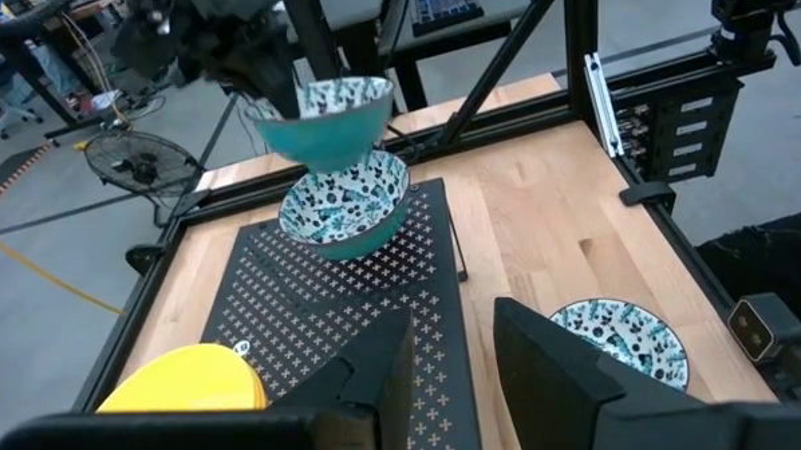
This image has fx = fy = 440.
### Sideways, where's the yellow bowl located at <200, 378> compared to the fingertips? [cm] A rough figure will do. Format: JSON Positive means left.
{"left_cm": 14}

### Up or down from the gripper's aim in the wrist cam: how far to the yellow bowl located at <200, 378>? [cm] A rough figure will do. Format: JSON Use signs: + is down.
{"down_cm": 12}

### Advance the TCP 8cm along its approach direction: would it remain short of the yellow bowl located at <200, 378>? Format: JSON
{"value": true}

